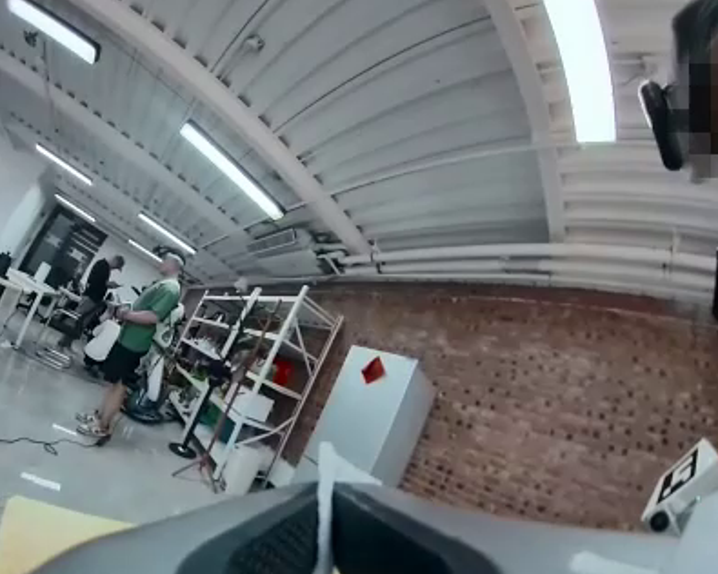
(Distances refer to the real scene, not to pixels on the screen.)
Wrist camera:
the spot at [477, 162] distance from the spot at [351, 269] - 1.66 m
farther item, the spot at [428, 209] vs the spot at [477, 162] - the spot at [428, 209]
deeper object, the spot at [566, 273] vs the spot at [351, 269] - the spot at [351, 269]
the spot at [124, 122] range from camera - 2.48 m
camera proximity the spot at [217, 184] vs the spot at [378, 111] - the spot at [378, 111]
